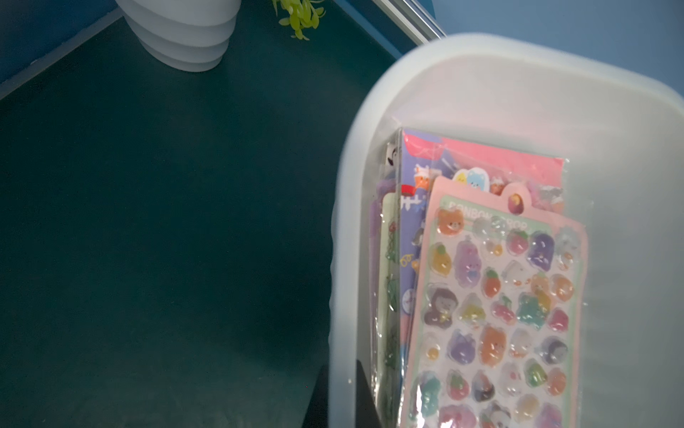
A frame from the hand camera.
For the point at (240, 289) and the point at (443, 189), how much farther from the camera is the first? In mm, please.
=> 142 millimeters
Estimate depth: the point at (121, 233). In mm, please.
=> 210 millimeters
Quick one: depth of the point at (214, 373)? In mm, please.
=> 215 millimeters
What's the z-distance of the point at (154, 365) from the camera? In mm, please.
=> 199 millimeters
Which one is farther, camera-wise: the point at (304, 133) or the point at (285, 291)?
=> The point at (304, 133)
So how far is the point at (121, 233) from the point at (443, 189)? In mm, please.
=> 260 millimeters
